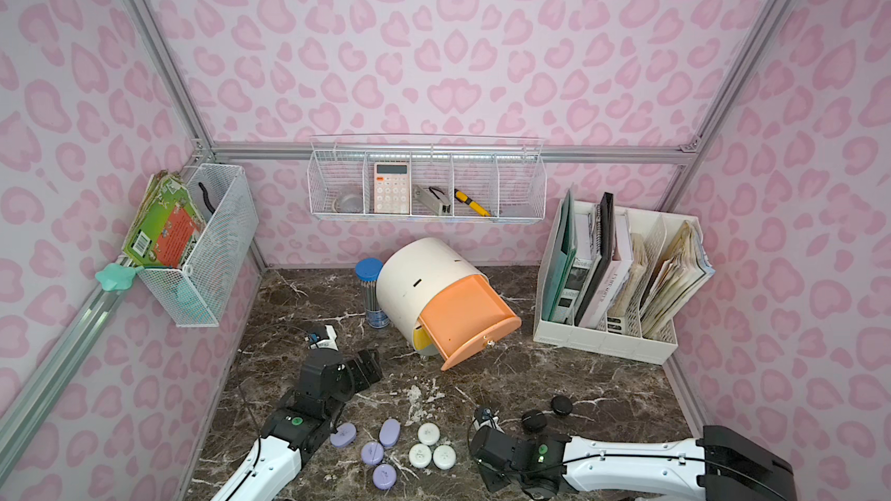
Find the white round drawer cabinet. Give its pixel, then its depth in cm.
(411, 272), 93.1 cm
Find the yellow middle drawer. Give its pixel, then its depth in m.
(421, 339), 0.886 m
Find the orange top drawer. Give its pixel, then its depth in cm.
(462, 317), 88.0 cm
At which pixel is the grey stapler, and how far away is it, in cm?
(438, 206), 91.2 cm
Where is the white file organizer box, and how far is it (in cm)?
(612, 282), 91.5 cm
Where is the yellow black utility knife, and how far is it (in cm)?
(462, 197), 100.4 cm
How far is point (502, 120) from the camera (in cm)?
93.8
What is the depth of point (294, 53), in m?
0.824
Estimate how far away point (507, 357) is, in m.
1.024
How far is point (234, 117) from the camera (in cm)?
91.9
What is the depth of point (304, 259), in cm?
126.5
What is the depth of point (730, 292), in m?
0.905
